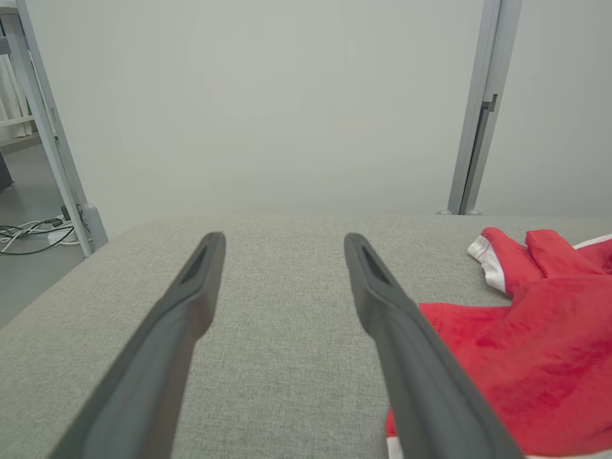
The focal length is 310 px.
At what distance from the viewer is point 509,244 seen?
0.319 metres

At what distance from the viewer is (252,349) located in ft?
0.821

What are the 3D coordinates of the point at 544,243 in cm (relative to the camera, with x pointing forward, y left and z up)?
(31.4, -23.7, -1.4)

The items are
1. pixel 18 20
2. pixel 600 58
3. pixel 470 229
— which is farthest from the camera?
pixel 18 20

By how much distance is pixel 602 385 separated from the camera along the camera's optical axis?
0.182 m

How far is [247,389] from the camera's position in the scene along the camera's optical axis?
0.727 ft

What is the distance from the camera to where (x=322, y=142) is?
71.4 centimetres

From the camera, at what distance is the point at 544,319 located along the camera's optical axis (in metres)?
0.223

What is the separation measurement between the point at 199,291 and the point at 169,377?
0.067 feet

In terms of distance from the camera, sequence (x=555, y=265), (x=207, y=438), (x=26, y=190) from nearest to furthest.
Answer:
1. (x=207, y=438)
2. (x=555, y=265)
3. (x=26, y=190)

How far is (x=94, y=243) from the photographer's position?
3.119 ft

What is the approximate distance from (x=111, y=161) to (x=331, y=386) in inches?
32.57

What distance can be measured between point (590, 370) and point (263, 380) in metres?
0.207

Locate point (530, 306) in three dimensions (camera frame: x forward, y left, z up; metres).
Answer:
(0.231, -0.164, -0.056)

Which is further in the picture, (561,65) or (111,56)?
(111,56)

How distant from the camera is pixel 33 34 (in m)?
0.645

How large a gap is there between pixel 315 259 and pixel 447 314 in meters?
0.148

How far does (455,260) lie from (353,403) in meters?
0.206

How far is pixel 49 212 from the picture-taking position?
1.356 meters

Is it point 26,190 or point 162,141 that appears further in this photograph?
point 26,190

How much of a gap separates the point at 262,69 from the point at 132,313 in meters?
0.557

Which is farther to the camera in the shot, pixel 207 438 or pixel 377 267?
pixel 207 438

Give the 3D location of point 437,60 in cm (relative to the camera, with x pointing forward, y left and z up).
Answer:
(61.4, -26.1, 33.4)
